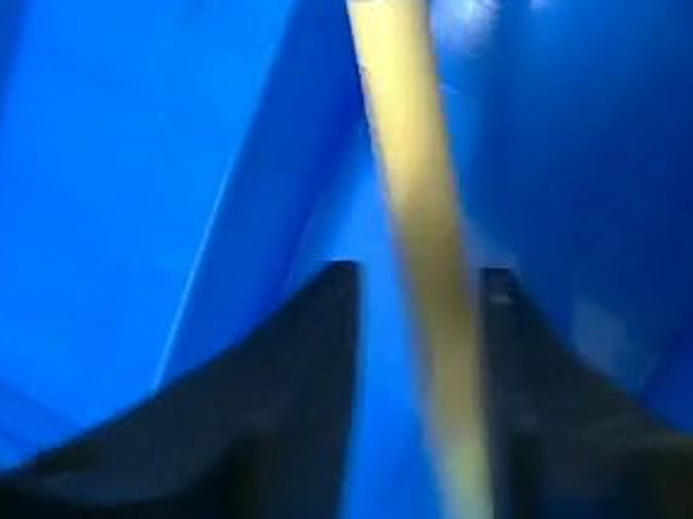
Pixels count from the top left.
estimated 3D distance, point (662,316) to point (133,431) ... 133 mm.
estimated depth of point (512,463) ... 74 mm.
point (387,254) range from camera ... 209 mm.
z offset point (274,328) from point (133,431) ... 29 mm.
closer one (point (286,512), point (662,316)) ... Point (286,512).
